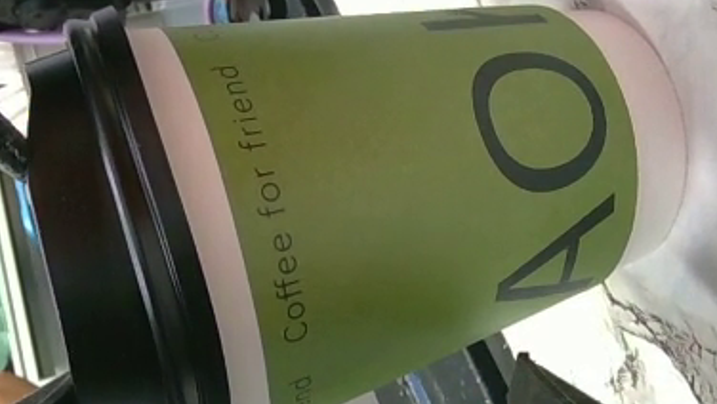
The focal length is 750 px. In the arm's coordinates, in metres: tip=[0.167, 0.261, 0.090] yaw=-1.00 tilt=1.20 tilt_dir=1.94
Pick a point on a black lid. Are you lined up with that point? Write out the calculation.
Black lid: at (134, 305)
Where the gripper would land if lowered straight down: (649, 279)
Error right in the image ≈ 0.010 m (measured in the arm's xy plane; from this camera angle, the point appears left of the landing spot)
Error up in the image ≈ 0.038 m (measured in the arm's xy plane; from this camera angle, the point appears below the landing spot)
Image right, in the arm's axes = (cos(yaw), sin(yaw)) = (cos(-1.00), sin(-1.00)) = (0.540, -0.841)
Image up, in the arm's axes = (-sin(yaw), cos(yaw)) = (0.841, 0.540)
Move = error right × image right + error up × image up = 0.010 × (0.540, -0.841) + 0.038 × (0.841, 0.540) = (0.037, 0.012) m
Target = tip + move = (0.167, 0.261) + (0.037, 0.012) = (0.204, 0.273) m
Length of the move = √(0.037² + 0.012²) = 0.039 m
Lined up (within 0.02 m)? 0.039 ≥ 0.02, so no
